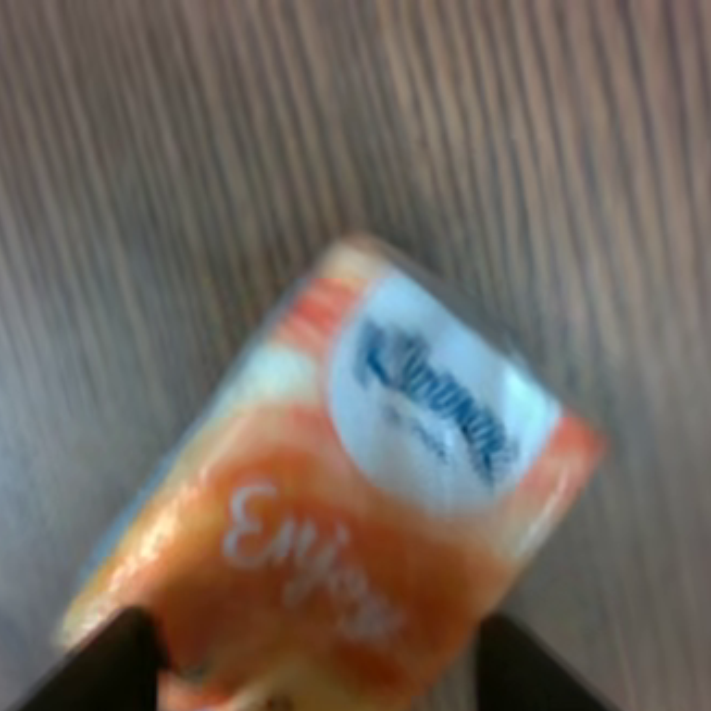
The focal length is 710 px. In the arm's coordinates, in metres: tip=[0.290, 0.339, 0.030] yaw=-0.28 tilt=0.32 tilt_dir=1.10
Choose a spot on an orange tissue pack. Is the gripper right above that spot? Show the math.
Orange tissue pack: pixel (342, 512)
Going straight down, the gripper lands at: (332, 639)
Offset right in the picture ≈ 0.001 m
Offset up in the picture ≈ 0.018 m
Picture right, in the arm's axes = (cos(yaw), sin(yaw)) = (cos(-0.28), sin(-0.28)) = (0.961, -0.276)
Picture up, in the arm's axes = (-sin(yaw), cos(yaw)) = (0.276, 0.961)
Move = offset right × picture right + offset up × picture up = 0.001 × (0.961, -0.276) + 0.018 × (0.276, 0.961) = (0.006, 0.017) m
Goal = tip + move = (0.290, 0.339) + (0.006, 0.017) = (0.296, 0.356) m
Length of the move = √(0.006² + 0.017²) = 0.018 m
Lined up (within 0.02 m)? 0.018 < 0.02, so yes
